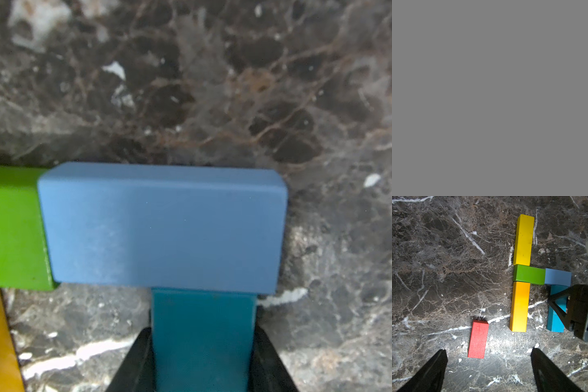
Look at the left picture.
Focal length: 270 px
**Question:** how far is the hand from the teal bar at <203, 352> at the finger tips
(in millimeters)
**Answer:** 17 mm

